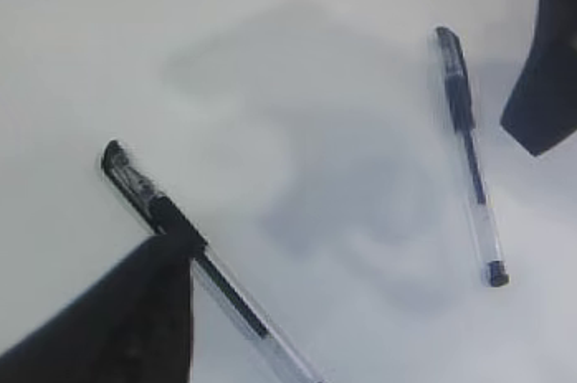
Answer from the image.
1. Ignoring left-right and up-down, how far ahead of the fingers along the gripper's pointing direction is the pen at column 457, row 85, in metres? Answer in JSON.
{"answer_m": 0.292}
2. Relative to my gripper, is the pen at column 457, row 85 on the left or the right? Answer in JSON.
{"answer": "right"}
